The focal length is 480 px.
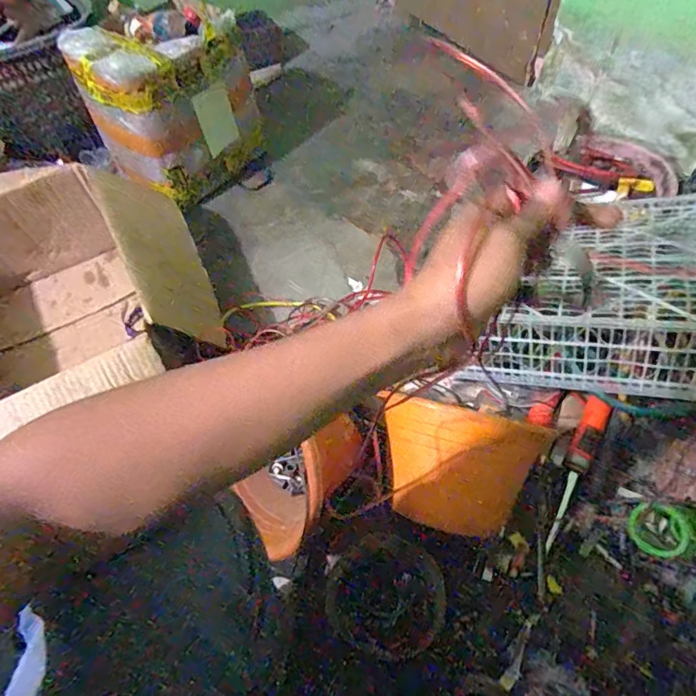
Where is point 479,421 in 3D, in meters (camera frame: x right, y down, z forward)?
(0.166, 0.092, 0.594)

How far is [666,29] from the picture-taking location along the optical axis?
3.293ft

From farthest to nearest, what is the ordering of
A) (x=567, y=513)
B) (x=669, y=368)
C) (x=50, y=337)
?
(x=50, y=337) > (x=567, y=513) > (x=669, y=368)

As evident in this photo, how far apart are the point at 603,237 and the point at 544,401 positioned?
0.283 metres

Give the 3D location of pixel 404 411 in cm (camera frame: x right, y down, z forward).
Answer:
(7.6, 8.5, 63.4)

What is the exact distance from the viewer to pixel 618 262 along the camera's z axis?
0.709 meters

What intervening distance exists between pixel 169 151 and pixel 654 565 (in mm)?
1176

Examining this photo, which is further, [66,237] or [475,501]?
[66,237]

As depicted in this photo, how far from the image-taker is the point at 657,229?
0.735 meters

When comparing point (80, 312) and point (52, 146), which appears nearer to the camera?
point (80, 312)

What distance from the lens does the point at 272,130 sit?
3.916ft

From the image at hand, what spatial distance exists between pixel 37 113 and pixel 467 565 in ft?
4.400

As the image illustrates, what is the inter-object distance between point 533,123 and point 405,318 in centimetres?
129.0

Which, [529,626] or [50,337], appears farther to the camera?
[50,337]

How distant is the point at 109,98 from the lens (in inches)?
37.03

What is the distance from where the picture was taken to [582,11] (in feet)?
3.629

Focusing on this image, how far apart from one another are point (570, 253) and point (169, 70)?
0.840 metres

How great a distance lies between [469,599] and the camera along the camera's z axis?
0.671m

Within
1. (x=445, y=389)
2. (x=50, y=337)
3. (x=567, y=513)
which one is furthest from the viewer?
(x=50, y=337)

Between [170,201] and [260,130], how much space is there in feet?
0.937

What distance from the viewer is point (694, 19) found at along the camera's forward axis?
3.138 ft

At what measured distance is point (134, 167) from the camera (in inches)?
41.42

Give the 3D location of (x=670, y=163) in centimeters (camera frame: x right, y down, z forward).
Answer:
(74.4, -42.6, 107.8)
